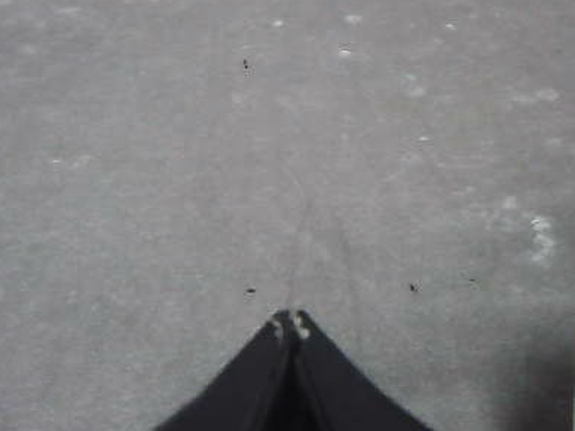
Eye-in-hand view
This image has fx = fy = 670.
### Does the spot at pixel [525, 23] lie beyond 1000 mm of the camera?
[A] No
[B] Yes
A

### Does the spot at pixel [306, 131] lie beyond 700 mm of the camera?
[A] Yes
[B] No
B

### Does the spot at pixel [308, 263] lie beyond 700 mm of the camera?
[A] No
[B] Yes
A

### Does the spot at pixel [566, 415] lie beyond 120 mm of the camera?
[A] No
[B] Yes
B

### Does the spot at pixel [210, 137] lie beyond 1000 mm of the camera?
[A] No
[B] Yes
A

